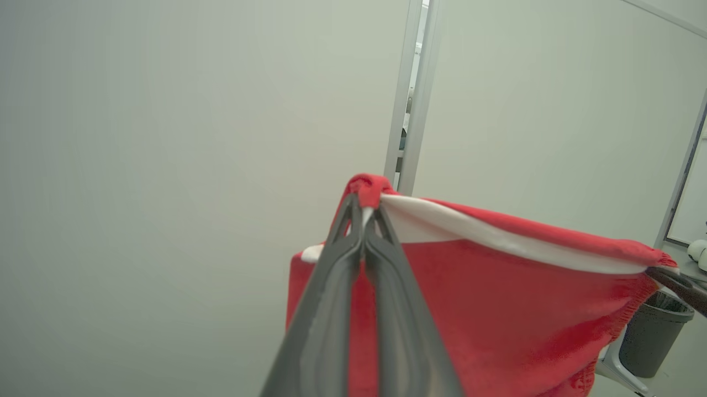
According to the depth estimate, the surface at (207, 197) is 0.556 meters from the camera.
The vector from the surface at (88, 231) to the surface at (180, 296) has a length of 0.223 meters.
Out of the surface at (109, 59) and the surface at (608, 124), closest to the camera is the surface at (109, 59).
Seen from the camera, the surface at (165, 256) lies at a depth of 0.559 meters.
